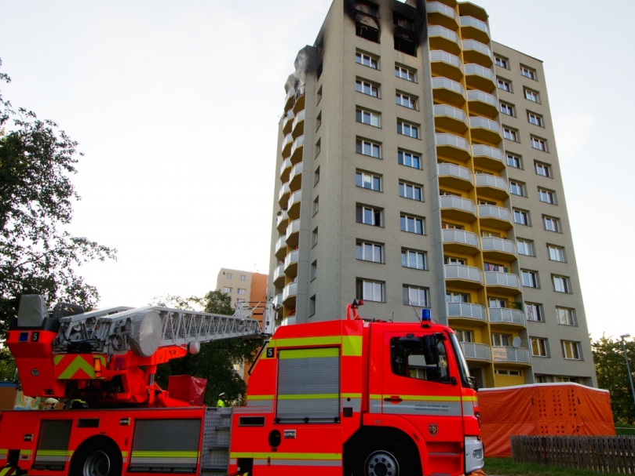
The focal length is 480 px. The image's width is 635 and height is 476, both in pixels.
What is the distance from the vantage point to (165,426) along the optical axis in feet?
30.2

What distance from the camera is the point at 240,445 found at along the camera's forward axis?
875 cm

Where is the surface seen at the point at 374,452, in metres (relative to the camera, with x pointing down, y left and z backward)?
(3.63, -0.97, -7.98)

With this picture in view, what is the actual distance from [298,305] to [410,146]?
42.6ft

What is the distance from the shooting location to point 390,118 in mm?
32391

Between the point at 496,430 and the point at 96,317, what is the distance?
1532cm

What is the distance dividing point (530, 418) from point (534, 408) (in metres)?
0.43

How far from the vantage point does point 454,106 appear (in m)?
35.6

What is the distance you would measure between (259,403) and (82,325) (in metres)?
3.95

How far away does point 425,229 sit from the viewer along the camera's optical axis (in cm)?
3040

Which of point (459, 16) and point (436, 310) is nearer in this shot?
point (436, 310)

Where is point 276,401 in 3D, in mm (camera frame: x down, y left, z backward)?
(2975, 718, -8758)

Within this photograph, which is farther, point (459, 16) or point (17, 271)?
point (459, 16)

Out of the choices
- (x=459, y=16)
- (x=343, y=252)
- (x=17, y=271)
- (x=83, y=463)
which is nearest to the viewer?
(x=83, y=463)

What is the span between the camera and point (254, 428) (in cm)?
873

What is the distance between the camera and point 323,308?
27.1m

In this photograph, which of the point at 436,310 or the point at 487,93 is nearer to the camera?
the point at 436,310

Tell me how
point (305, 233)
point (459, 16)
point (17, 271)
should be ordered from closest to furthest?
1. point (17, 271)
2. point (305, 233)
3. point (459, 16)

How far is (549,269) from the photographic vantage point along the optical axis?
33.7 meters

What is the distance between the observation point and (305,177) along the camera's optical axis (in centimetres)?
3419

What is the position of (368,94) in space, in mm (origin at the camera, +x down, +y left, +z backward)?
(-9688, -3538, -32498)

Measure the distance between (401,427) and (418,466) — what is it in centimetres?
69

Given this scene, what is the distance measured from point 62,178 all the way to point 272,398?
40.1 feet
